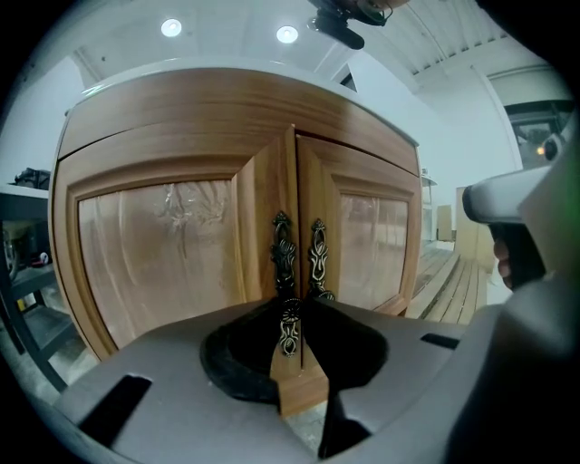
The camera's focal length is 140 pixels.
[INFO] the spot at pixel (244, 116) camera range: 9.5 centimeters
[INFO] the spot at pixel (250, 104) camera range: 9.5 centimeters
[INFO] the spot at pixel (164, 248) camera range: 8.8 centimeters
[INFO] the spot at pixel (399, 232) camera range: 19.9 centimeters
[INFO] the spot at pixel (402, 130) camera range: 17.5 centimeters
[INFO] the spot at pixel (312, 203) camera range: 11.7 centimeters
